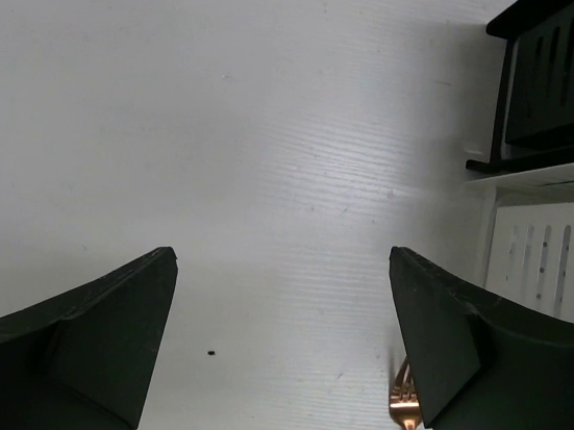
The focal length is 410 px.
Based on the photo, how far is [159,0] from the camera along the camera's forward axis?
25.9 centimetres

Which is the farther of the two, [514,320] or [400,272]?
[400,272]

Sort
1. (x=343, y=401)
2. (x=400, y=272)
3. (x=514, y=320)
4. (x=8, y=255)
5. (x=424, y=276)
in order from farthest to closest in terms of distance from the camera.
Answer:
(x=343, y=401)
(x=8, y=255)
(x=400, y=272)
(x=424, y=276)
(x=514, y=320)

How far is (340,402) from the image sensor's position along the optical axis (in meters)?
0.270

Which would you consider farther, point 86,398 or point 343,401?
point 343,401

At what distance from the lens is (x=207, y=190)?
0.261 meters

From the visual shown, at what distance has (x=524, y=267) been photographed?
224 millimetres

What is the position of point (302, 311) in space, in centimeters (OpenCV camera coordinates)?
(1.0, 6.3, 26.7)

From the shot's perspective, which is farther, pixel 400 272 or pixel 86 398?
pixel 400 272

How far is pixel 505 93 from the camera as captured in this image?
0.277 metres

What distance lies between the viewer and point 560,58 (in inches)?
8.66

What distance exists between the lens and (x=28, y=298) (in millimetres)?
246

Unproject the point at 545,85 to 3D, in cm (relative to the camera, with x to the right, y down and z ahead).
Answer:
(15.0, -7.5, 23.1)

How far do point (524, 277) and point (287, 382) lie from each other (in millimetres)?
157

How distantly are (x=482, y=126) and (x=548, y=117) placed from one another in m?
0.064

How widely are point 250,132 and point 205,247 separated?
7.9cm

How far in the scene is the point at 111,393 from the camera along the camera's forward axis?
0.328 ft

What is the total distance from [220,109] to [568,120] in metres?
0.198

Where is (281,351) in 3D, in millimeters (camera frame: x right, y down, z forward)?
(-3, 89, 265)

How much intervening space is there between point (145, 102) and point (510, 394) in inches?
9.83

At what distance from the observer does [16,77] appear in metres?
0.247

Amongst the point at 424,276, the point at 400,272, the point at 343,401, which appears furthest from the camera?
the point at 343,401

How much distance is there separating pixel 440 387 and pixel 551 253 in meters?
0.148
